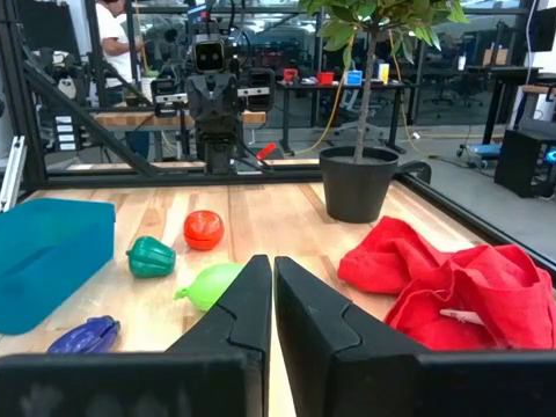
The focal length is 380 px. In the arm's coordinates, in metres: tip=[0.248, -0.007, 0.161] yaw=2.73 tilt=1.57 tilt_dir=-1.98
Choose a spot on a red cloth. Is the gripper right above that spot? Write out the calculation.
Red cloth: at (518, 311)
Where the gripper would land: below the picture
Offset right in the picture ≈ 0.198 m
Offset up in the picture ≈ 0.144 m
Picture right, in the arm's axes = (cos(yaw), sin(yaw)) = (cos(2.73), sin(2.73)) = (-0.916, 0.400)
Picture up, in the arm's axes = (-sin(yaw), cos(yaw)) = (-0.400, -0.916)
Move = offset right × picture right + offset up × picture up = 0.198 × (-0.916, 0.400) + 0.144 × (-0.400, -0.916) = (-0.239, -0.053) m
New position = tip + move = (0.248, -0.007) + (-0.239, -0.053) = (0.009, -0.060) m
Distance to move = √((-0.239)² + (-0.053)²) = 0.245 m
Lined up (within 0.02 m)? 0.245 ≥ 0.02, so no
